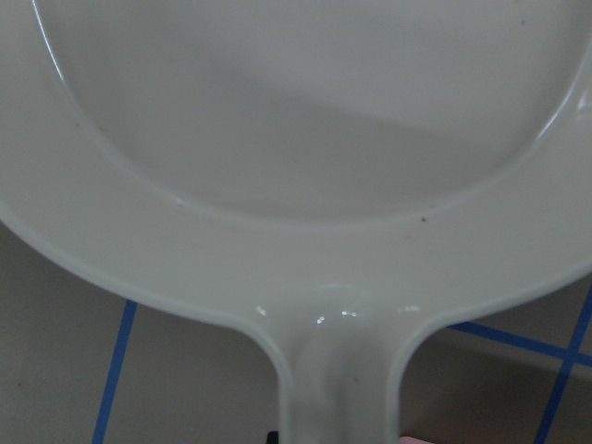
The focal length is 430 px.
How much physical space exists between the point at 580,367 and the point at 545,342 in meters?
0.043

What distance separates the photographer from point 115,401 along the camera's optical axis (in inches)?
15.52

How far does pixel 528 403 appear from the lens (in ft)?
1.329

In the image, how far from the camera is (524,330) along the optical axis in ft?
1.302

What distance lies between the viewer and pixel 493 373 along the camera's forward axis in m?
0.401

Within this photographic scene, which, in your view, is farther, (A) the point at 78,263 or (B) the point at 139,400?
(B) the point at 139,400

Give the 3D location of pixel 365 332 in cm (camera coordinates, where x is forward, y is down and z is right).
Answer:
(18.6, 4.7, 3.0)

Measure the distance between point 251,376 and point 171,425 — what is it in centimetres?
8.8

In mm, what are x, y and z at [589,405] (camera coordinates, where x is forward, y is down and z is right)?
(406, 172, 279)

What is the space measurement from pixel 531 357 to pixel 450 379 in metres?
0.078

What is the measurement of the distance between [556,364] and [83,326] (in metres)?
0.436

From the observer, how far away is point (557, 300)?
39.4 cm

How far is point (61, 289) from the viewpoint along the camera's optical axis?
1.252 ft

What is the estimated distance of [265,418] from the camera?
1.311 feet

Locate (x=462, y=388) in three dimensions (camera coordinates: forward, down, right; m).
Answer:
(0.402, 0.154, 0.156)

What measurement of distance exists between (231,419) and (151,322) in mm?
117

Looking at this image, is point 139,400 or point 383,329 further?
point 139,400

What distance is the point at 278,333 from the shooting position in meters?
0.180

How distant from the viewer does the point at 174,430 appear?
0.399 meters

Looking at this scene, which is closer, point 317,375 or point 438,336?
point 317,375

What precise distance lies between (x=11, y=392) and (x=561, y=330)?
510 mm
